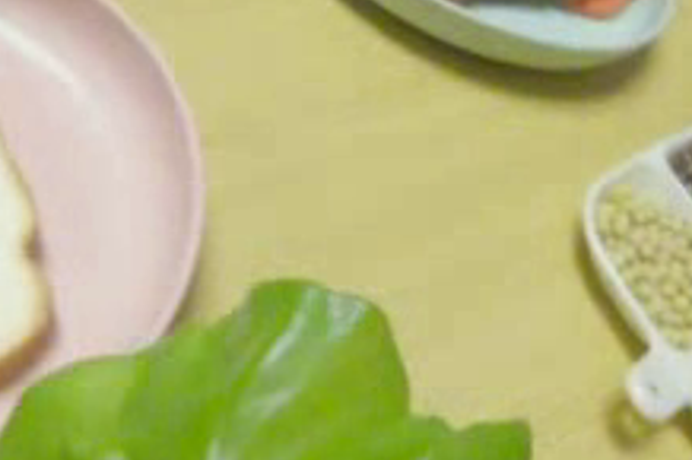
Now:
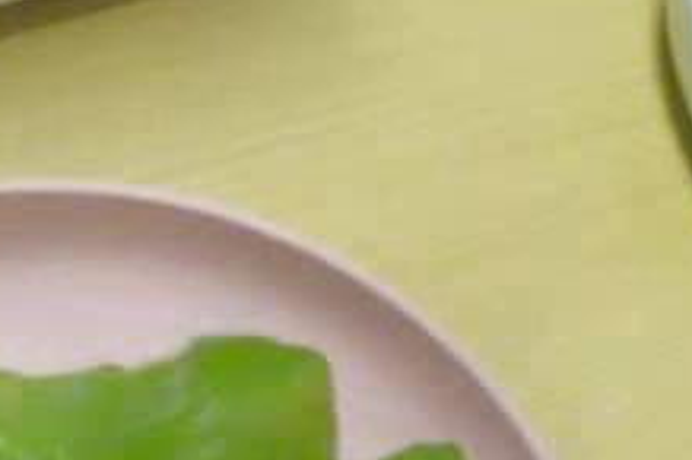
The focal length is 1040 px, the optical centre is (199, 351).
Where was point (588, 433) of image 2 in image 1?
[205, 75]
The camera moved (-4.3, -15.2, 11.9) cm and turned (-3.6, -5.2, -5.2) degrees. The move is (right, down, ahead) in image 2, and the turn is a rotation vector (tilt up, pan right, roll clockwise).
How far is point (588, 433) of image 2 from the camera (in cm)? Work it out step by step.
Same point in image 1: (205, 75)
Lens distortion: too large to triangulate
Estimated depth ≈ 22.3 cm
